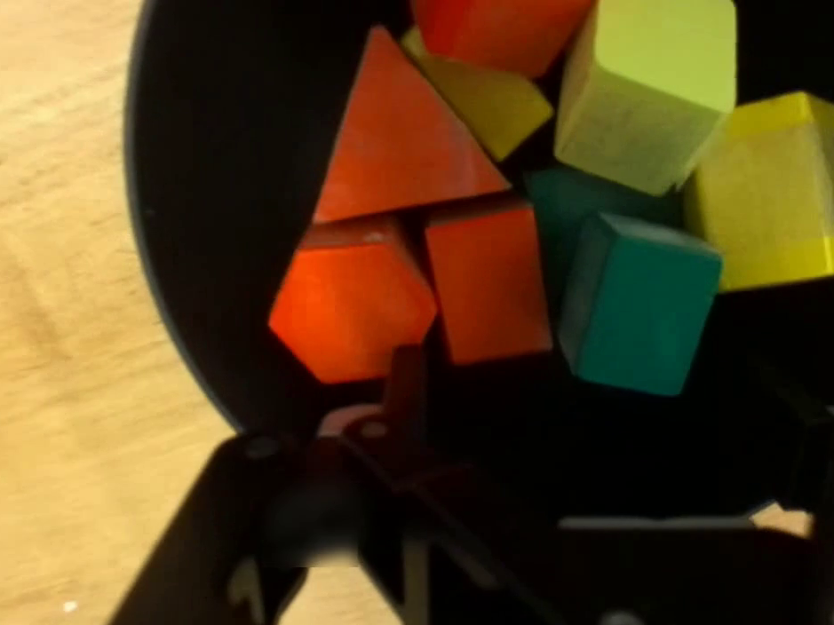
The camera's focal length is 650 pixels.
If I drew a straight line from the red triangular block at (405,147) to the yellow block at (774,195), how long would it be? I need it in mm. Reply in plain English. The straight-line distance between the red triangular block at (405,147) and the yellow block at (774,195) is 81 millimeters.
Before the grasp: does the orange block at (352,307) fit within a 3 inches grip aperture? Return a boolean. true
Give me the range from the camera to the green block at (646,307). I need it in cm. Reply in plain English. Looking through the camera, the green block at (646,307) is about 13 centimeters away.
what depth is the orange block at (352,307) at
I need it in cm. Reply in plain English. Measured from the camera, the orange block at (352,307) is 15 centimeters away.
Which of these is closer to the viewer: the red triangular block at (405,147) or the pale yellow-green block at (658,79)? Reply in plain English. The nearer to the camera, of the red triangular block at (405,147) and the pale yellow-green block at (658,79), is the pale yellow-green block.
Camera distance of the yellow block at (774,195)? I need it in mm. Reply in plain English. Looking through the camera, the yellow block at (774,195) is about 140 millimeters away.
